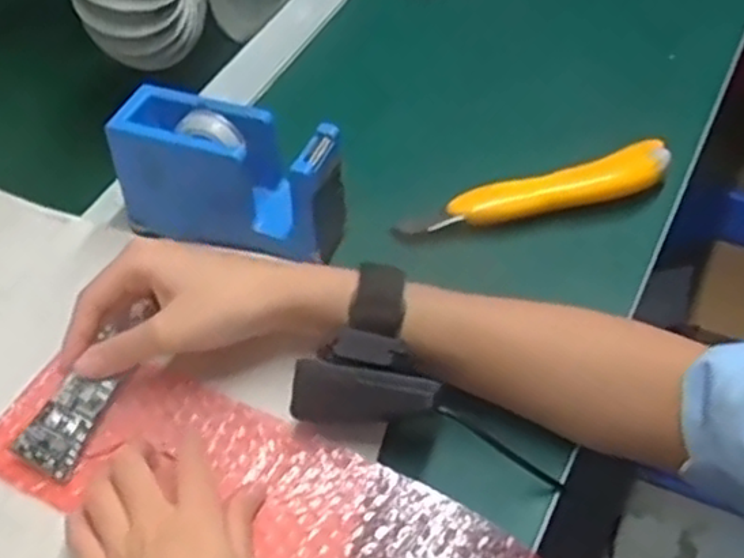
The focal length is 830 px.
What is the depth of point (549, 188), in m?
0.505
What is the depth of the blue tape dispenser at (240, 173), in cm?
49.2
